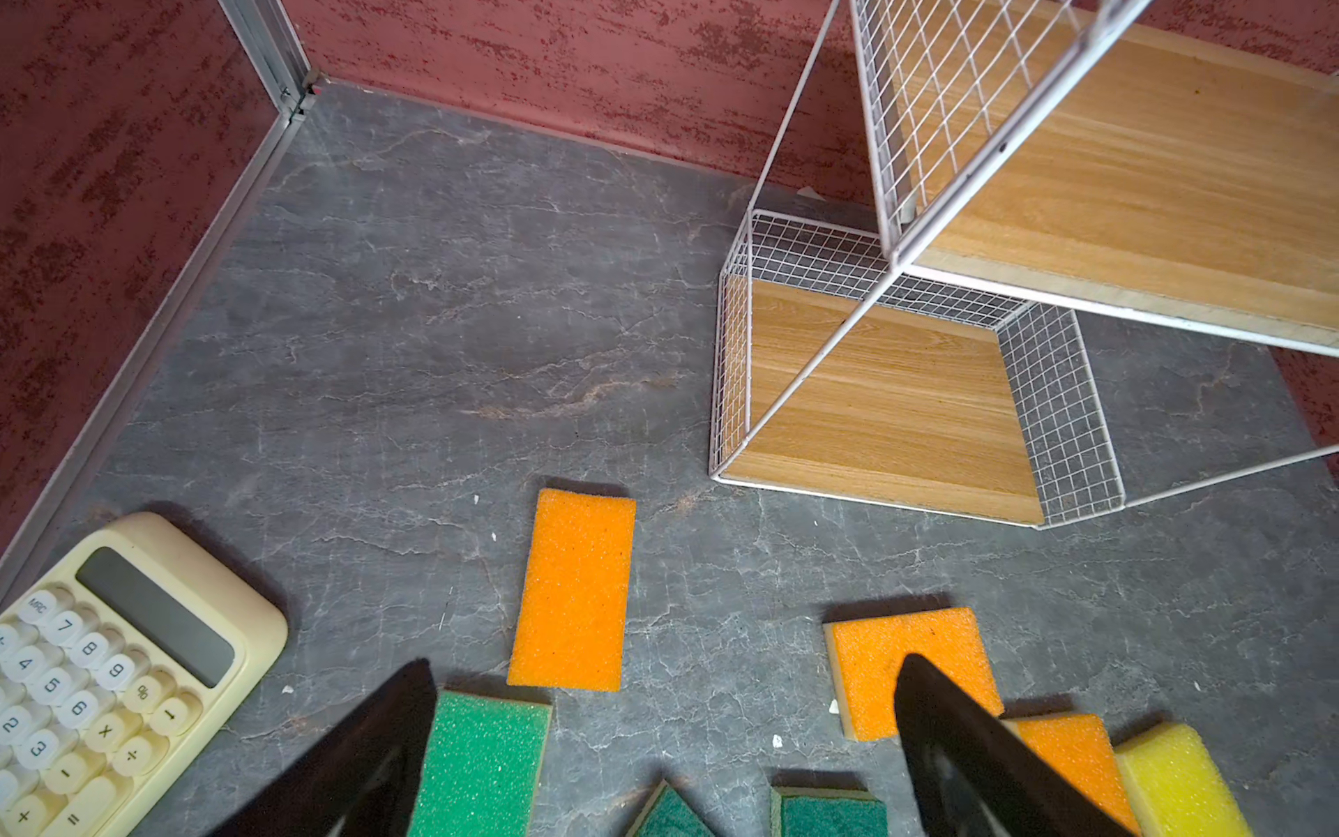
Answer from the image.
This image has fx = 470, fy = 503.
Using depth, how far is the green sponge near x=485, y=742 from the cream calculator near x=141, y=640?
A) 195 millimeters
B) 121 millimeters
A
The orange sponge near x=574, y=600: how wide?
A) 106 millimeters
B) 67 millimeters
B
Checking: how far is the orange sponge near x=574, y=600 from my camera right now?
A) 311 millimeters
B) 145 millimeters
A
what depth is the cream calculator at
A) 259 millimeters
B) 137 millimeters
A
